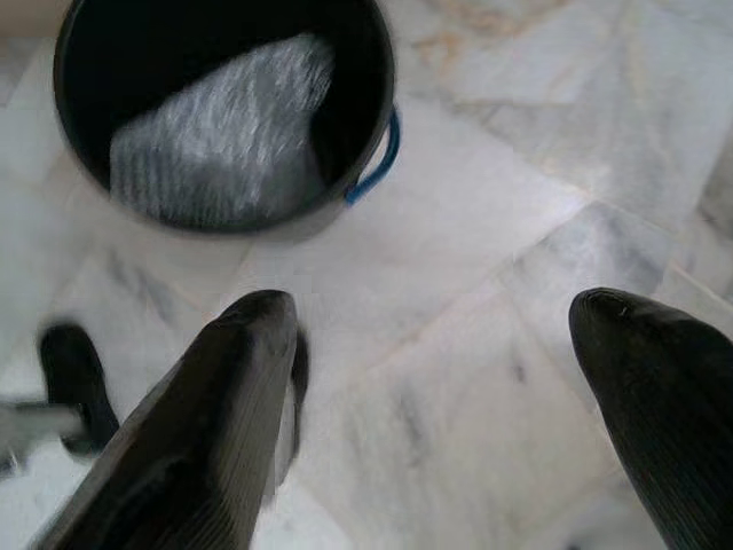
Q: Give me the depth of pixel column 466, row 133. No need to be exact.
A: 27in
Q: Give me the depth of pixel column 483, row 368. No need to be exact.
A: 27in
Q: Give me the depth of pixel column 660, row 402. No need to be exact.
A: 3in
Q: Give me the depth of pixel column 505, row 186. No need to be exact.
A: 27in
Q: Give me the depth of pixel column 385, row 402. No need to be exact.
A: 26in
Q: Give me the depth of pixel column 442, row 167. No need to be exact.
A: 27in
